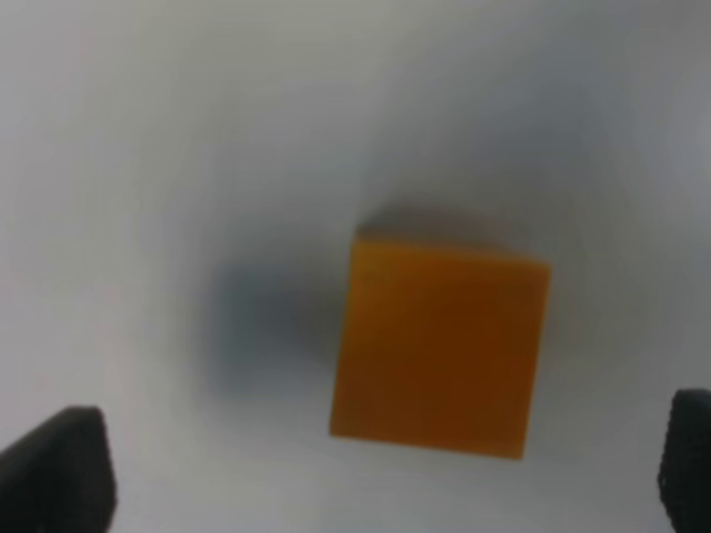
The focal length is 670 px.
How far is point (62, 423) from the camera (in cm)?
10.9
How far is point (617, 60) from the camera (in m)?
0.170
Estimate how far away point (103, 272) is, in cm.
17.7
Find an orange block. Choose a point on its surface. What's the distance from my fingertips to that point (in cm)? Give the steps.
Where the fingertips would meet: at (379, 442), depth ≈ 12.0 cm
Orange block: at (438, 343), depth ≈ 13.7 cm
Ahead = object depth - fingertip depth = 13.7 - 12.0 = 1.7 cm
Right of the fingertips ≈ 1.3 cm
Down from the fingertips ≈ -1.6 cm
Distance = √(ahead² + right² + down²) = √(1.7² + 1.3² + (-1.6)²) = 2.7 cm
